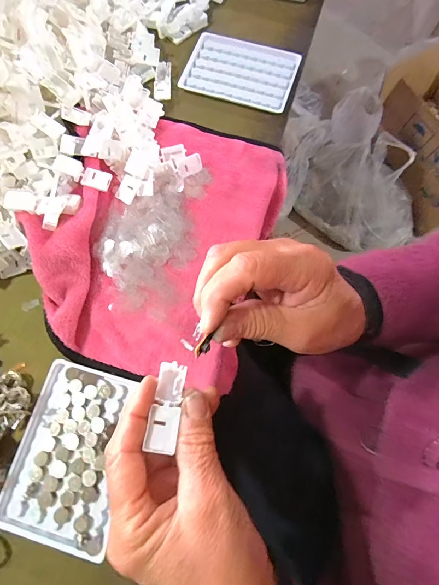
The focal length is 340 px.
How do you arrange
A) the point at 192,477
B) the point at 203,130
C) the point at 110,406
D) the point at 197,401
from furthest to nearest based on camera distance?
the point at 203,130
the point at 110,406
the point at 197,401
the point at 192,477

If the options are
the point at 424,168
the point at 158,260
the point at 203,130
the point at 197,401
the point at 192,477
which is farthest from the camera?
the point at 424,168

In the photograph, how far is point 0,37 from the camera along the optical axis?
0.303 m

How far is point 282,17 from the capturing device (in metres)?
0.444

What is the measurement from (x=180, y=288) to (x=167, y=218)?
0.073 metres

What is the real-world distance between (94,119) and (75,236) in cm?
13.0

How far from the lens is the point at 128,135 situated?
34.4cm

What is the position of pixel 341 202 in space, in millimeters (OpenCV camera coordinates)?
(365, -275, 1031)

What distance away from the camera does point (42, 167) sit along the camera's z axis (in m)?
0.325

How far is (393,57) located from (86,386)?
60.83 inches

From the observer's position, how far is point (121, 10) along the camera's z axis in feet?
1.263

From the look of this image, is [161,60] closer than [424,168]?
Yes

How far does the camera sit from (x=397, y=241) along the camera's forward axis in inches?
41.95

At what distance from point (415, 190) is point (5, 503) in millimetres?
1173

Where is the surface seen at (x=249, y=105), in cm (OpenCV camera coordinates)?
(3.5, -22.1, 39.1)

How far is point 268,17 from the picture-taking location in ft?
1.451

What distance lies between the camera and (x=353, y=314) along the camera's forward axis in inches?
9.25

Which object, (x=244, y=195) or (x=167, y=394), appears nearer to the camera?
(x=167, y=394)

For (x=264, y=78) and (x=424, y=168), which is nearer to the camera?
(x=264, y=78)

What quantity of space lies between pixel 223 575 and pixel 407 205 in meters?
1.112

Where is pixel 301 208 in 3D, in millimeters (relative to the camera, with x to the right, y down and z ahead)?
(264, -275, 1106)

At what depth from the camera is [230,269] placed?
198 mm

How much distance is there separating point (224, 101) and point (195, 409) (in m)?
0.346
